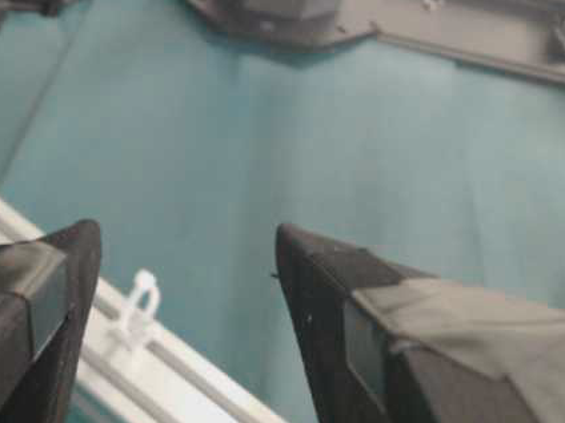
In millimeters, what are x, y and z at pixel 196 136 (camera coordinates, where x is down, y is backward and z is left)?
(-56, -632, 64)

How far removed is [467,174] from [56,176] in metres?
0.315

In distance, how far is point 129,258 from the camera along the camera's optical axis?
0.527 metres

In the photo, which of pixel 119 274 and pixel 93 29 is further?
pixel 93 29

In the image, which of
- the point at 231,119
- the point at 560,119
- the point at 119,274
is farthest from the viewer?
the point at 560,119

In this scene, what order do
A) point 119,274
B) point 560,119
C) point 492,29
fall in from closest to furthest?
1. point 119,274
2. point 560,119
3. point 492,29

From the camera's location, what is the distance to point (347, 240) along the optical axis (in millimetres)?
587

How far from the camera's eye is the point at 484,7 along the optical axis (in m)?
0.906

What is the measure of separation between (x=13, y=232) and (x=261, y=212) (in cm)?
17.7

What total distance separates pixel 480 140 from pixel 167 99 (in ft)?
0.855

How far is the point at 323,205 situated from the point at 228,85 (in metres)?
0.148

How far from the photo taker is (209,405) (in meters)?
0.438

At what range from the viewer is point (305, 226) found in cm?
58.7

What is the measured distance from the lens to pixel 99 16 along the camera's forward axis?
724 millimetres

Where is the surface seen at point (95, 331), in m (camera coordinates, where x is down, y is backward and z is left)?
(0.065, -0.449, 0.100)

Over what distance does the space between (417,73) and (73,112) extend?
31.8 centimetres

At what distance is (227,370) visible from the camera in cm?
48.4

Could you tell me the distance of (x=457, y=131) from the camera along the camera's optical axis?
717mm

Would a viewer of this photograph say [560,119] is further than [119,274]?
Yes

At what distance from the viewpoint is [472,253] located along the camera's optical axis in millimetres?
608

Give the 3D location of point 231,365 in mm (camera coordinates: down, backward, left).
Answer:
(88, -487, 29)

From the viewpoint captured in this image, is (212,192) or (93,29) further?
(93,29)

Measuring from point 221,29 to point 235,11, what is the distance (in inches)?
1.04
